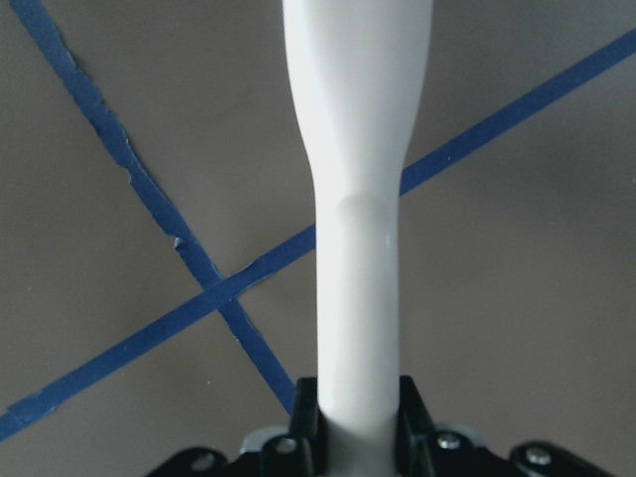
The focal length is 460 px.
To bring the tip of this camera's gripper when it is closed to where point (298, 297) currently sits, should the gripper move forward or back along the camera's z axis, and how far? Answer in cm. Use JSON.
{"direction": "forward", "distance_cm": 4.8}

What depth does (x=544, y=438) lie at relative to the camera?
9.74 inches

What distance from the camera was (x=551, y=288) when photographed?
0.756ft

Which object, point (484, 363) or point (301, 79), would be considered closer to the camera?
point (301, 79)

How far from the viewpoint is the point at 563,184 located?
0.723ft

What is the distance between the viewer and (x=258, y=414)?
21.5cm

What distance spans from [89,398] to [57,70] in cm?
13.6

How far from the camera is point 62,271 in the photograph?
0.613 ft

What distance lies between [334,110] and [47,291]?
0.15 metres

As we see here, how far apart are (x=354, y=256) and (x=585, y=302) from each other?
172 millimetres

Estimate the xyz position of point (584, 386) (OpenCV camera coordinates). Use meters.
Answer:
(0.140, 0.081, 0.246)

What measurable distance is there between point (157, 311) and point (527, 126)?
185 millimetres

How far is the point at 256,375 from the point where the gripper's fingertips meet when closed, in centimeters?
6.6

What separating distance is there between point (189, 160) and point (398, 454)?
0.13 meters

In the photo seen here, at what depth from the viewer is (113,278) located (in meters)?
0.19

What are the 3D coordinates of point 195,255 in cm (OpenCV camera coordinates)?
(-5.5, 0.9, 19.6)

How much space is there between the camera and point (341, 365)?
12.4cm

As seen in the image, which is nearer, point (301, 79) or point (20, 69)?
point (301, 79)

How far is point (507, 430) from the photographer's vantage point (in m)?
0.24

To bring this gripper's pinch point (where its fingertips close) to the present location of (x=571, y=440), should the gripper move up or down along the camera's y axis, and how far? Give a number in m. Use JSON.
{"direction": "down", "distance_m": 0.053}

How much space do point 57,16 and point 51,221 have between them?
0.253 ft

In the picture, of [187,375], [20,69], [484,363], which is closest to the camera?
[20,69]

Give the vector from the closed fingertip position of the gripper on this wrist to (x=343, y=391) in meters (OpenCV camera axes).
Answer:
(-0.006, -0.018, -0.036)

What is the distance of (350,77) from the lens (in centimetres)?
11.6

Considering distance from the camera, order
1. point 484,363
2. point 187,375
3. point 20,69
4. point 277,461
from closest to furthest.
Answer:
point 277,461
point 20,69
point 187,375
point 484,363

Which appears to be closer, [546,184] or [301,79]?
[301,79]

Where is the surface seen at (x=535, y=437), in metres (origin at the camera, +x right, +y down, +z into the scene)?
(0.114, 0.109, 0.246)
